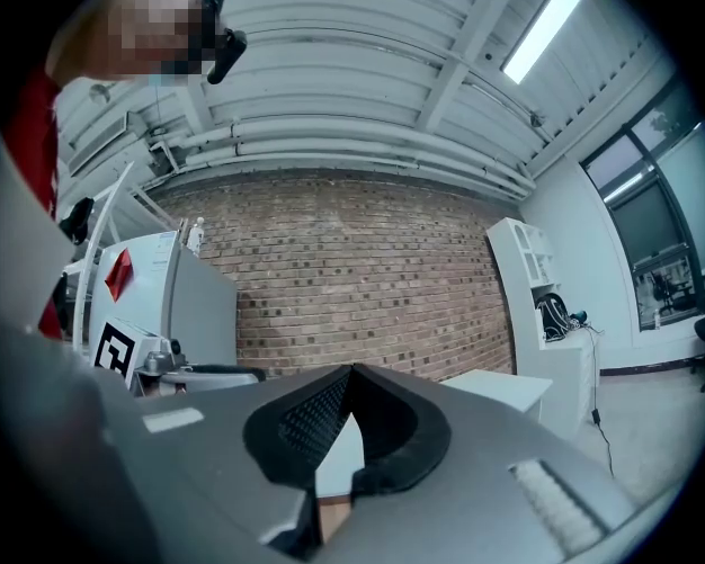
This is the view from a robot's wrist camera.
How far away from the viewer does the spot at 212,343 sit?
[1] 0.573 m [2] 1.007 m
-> 1
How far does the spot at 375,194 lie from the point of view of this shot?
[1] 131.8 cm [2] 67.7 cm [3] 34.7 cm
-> 1
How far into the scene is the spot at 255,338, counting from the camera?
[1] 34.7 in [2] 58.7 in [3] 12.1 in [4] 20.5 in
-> 1
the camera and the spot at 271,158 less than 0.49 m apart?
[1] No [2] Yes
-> 1
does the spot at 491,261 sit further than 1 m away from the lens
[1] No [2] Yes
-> 2
